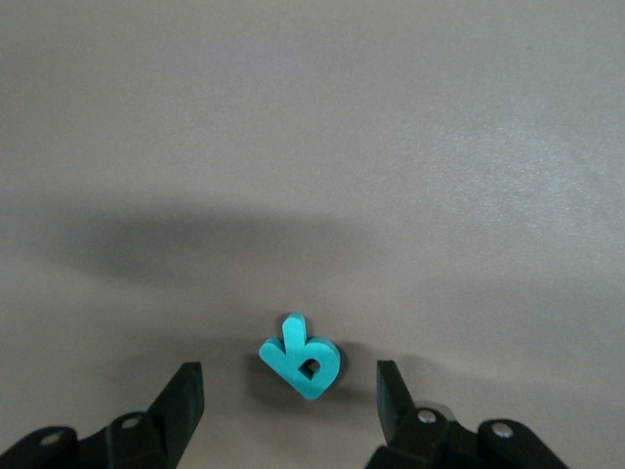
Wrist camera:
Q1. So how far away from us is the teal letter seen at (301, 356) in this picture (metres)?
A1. 0.169 metres

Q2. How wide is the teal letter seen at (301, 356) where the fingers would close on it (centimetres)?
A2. 3.0 centimetres

